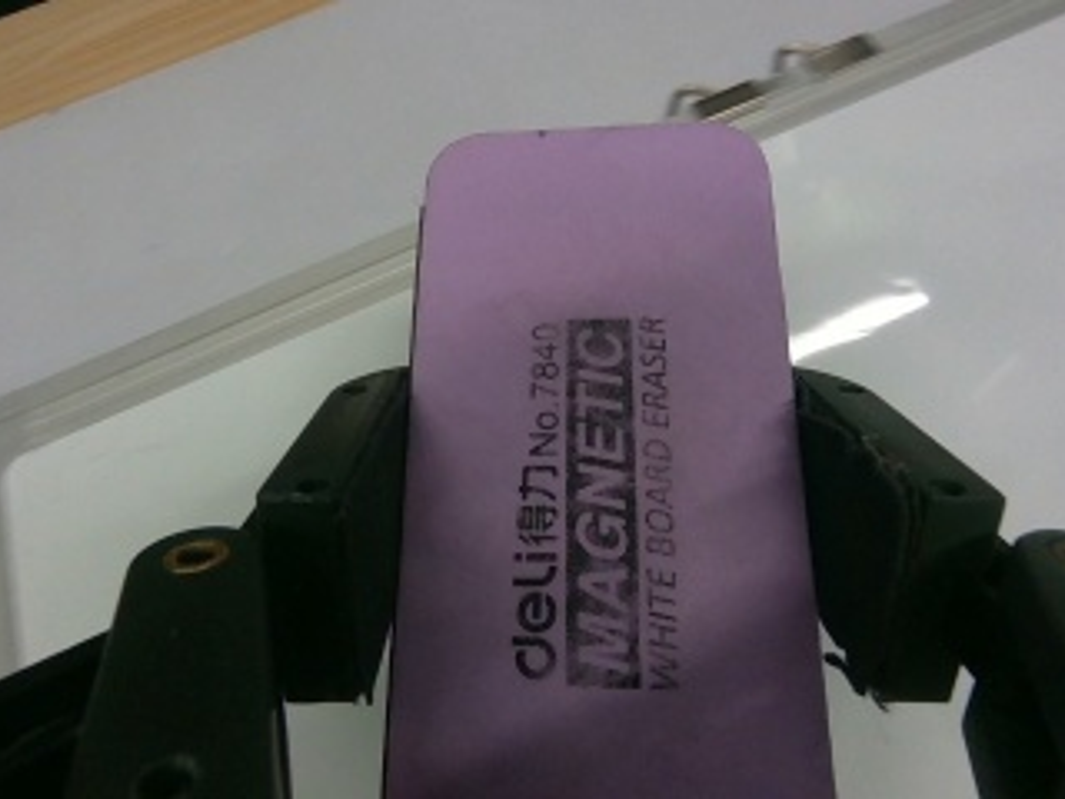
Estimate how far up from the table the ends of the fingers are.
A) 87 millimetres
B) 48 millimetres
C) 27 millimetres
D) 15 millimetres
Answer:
B
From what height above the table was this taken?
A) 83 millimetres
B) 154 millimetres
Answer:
B
